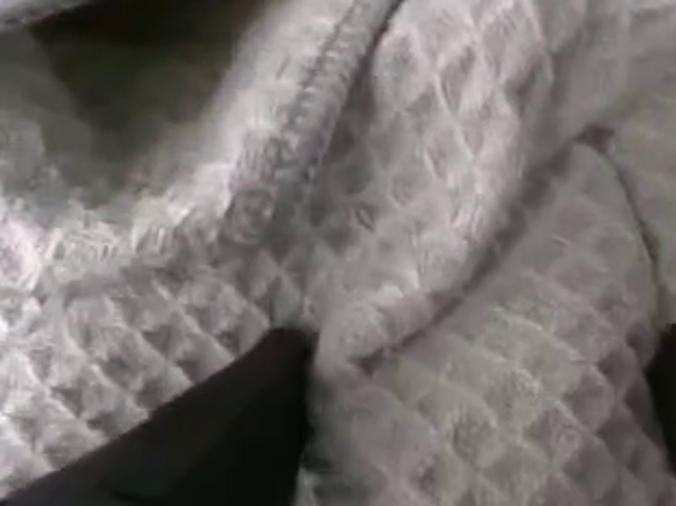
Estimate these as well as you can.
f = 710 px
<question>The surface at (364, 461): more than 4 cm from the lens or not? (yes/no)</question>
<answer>yes</answer>
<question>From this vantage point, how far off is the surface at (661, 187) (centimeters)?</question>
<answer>10.1 cm</answer>
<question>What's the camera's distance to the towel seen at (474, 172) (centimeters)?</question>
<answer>9.4 cm</answer>
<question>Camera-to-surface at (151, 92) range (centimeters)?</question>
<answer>12.9 cm</answer>
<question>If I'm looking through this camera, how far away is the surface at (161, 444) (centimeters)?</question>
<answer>7.1 cm</answer>
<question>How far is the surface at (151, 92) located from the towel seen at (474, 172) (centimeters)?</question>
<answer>6.5 cm</answer>
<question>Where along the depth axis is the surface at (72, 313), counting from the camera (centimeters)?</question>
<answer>11.1 cm</answer>
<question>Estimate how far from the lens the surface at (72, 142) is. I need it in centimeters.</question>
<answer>12.5 cm</answer>
